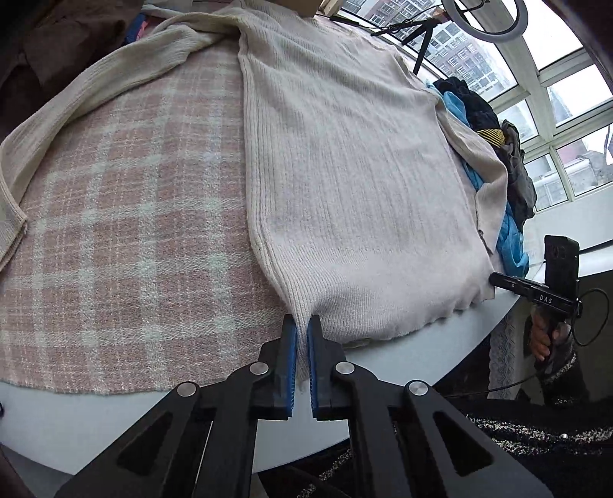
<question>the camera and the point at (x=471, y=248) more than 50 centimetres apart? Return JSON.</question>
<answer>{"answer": false}</answer>
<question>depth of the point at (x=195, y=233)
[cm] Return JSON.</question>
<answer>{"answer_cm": 13.4}</answer>
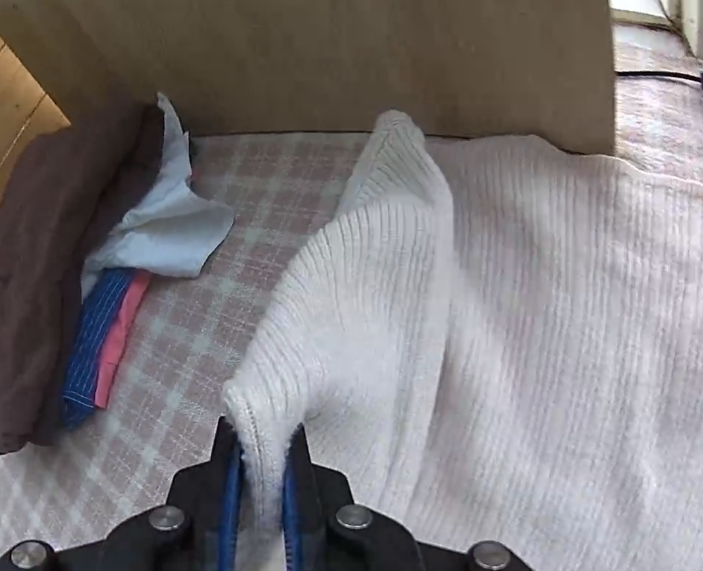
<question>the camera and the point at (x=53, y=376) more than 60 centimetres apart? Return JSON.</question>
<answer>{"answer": false}</answer>
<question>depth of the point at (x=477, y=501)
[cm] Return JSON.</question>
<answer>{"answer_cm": 17.5}</answer>
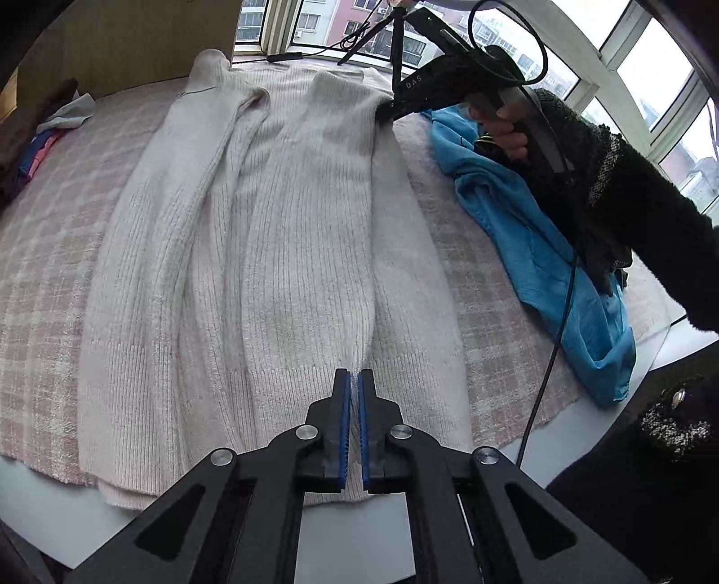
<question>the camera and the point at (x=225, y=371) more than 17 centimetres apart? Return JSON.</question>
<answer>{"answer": false}</answer>
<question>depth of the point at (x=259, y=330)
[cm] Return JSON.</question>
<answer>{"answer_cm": 14.7}</answer>
